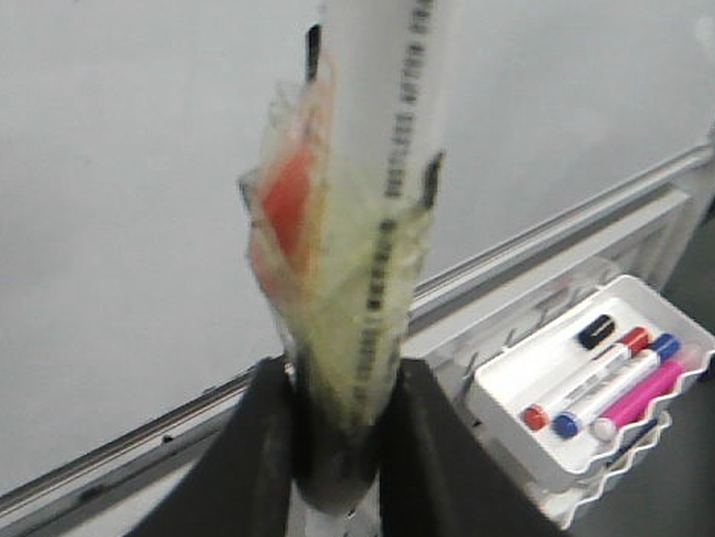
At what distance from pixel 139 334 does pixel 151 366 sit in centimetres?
1.9

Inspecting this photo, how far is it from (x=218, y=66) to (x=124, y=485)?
17.1 centimetres

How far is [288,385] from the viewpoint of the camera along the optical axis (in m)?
0.103

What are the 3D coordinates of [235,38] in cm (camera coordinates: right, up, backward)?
(-3.1, 5.9, -18.8)

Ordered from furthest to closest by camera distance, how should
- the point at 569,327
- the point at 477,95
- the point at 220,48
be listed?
the point at 569,327 → the point at 477,95 → the point at 220,48

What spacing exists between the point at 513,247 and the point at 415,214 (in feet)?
1.076

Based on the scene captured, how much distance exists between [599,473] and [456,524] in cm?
54.4

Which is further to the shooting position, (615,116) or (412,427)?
(615,116)

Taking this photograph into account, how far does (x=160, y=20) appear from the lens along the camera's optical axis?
0.556ft

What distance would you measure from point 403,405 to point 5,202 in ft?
0.383

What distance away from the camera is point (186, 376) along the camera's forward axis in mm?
264

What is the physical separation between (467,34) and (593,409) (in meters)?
0.334

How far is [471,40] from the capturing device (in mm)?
261

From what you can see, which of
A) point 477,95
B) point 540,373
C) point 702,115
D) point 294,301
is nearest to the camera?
point 294,301

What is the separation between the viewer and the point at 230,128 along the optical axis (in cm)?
20.6

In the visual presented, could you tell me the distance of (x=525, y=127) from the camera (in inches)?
12.98

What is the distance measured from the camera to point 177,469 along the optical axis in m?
0.309

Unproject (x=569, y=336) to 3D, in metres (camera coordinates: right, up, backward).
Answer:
(0.159, -0.050, -0.578)

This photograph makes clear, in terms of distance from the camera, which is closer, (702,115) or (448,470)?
(448,470)

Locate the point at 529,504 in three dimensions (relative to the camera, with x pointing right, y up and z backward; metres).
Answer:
(0.017, -0.024, -0.080)

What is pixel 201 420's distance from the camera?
0.282 meters

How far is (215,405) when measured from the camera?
286 mm
